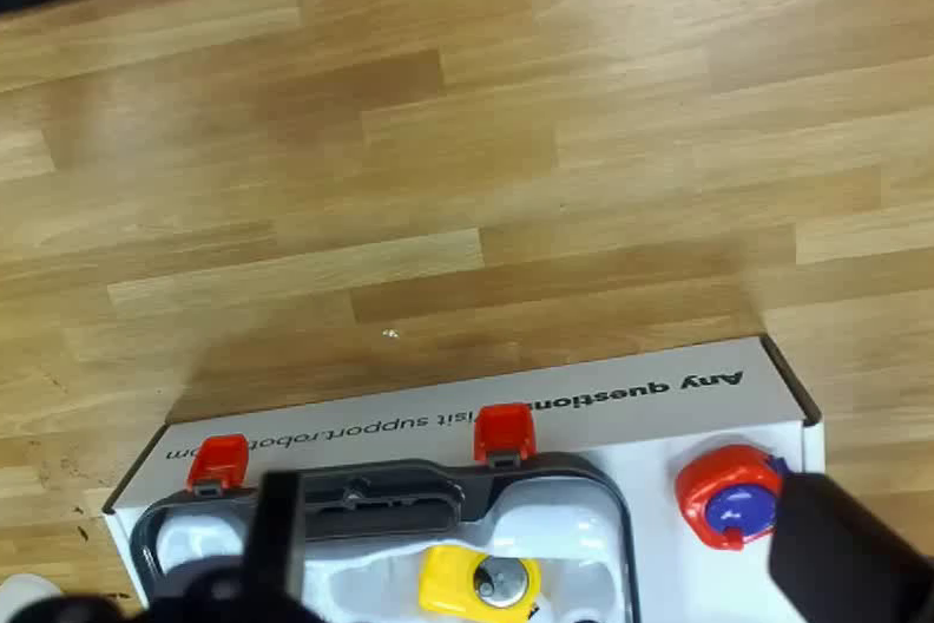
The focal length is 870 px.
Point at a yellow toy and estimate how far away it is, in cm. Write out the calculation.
Location: (447, 584)
Opposite edges: (418, 575), (538, 598)
Span in pixels = sqrt((538 - 418)^2 + (598 - 575)^2) = 122 px
Real span: about 6.7 cm
Distance = focal length * real span / span in pixels = 870 * 6.7 / 122 = 47.8 cm
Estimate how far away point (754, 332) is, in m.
0.55
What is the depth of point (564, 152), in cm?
52.1
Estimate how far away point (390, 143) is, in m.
0.53
